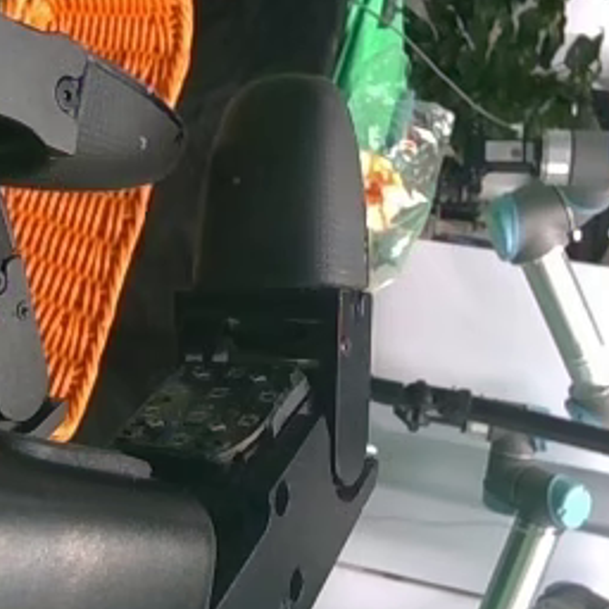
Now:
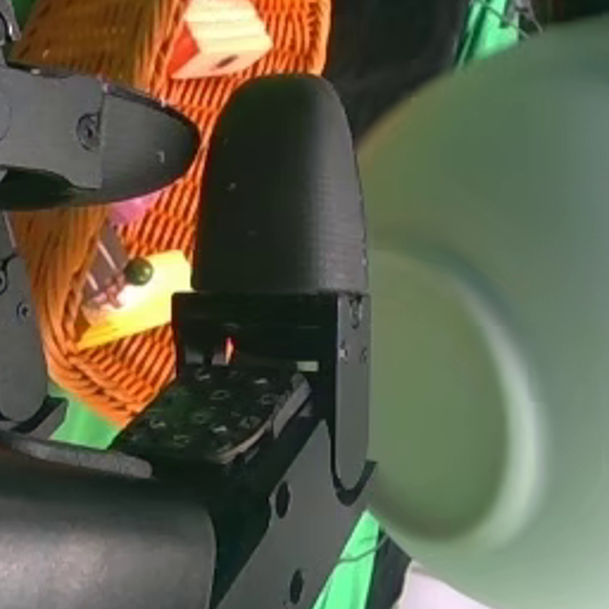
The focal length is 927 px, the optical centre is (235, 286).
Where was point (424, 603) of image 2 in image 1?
[338, 594]
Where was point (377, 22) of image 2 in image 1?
[259, 24]
